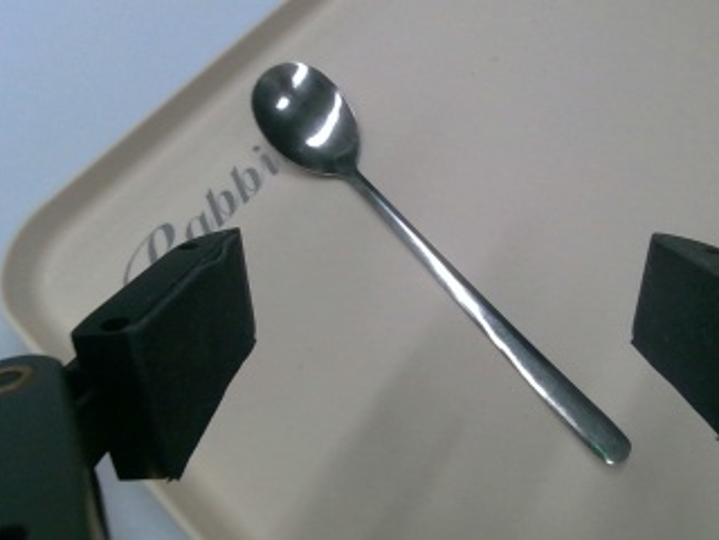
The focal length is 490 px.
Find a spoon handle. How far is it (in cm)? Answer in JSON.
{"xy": [580, 415], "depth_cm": 14.6}
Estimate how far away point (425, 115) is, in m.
0.199
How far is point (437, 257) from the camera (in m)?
0.172
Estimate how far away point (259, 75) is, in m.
0.217
